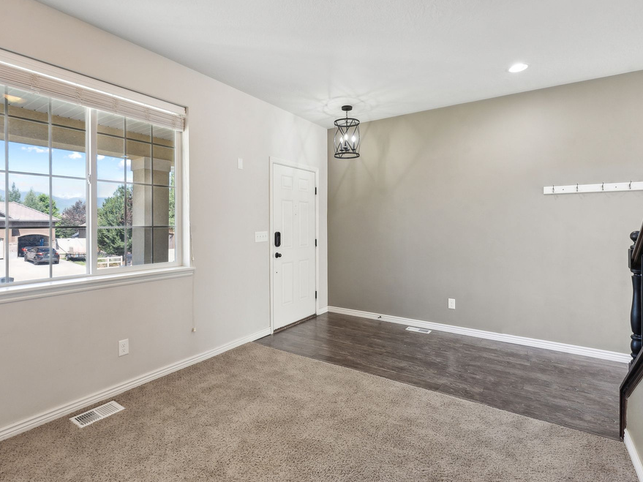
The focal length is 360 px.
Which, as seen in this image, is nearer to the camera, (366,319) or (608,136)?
(608,136)

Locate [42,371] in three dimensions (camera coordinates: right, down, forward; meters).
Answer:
(-1.81, 0.85, 2.30)

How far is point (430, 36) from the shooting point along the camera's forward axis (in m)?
2.75

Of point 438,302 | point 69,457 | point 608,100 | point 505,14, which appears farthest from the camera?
point 438,302

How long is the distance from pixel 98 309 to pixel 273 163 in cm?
238

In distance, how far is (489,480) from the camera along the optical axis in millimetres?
1850

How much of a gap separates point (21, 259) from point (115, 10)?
173 centimetres

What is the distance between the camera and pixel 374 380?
9.84 feet

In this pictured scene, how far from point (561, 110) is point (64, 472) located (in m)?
4.84

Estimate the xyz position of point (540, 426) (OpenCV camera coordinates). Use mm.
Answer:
(1381, 1176, 2351)

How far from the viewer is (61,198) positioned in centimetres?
249

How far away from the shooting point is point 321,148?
5.11 meters

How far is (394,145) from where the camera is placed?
468 cm

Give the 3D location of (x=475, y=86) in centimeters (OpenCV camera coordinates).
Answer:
(154, -154, 371)

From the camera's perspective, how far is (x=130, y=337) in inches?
110

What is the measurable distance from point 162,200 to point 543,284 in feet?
12.5

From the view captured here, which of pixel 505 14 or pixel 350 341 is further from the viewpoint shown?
pixel 350 341

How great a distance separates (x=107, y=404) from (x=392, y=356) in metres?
2.42

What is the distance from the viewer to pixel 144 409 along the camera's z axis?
8.14 ft

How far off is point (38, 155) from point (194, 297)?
1610 mm

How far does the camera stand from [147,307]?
9.59ft

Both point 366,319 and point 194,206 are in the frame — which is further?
point 366,319

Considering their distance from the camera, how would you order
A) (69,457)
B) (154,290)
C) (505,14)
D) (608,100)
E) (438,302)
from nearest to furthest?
(69,457)
(505,14)
(154,290)
(608,100)
(438,302)
